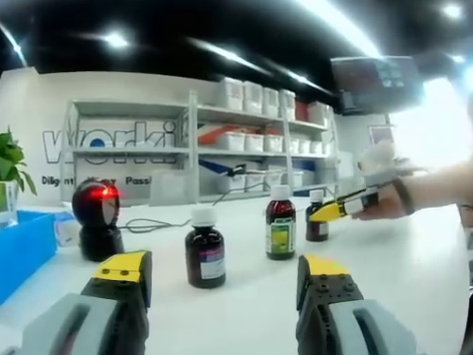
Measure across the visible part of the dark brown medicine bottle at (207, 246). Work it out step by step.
Actual size: about 4.4 cm
Edge pixels: (186, 248), (224, 246)
Size in pixels = sqrt((224 - 186)^2 + (248 - 246)^2) = 38 px
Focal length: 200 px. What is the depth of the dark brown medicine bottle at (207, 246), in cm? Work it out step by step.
Distance = focal length * actual size / size in pixels = 200 * 4.4 / 38 = 23.2 cm
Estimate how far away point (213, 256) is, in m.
0.21
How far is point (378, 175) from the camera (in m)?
0.26
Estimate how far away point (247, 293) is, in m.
0.19
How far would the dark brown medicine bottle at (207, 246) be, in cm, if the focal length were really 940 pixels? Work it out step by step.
Distance = focal length * actual size / size in pixels = 940 * 4.4 / 38 = 108.8 cm
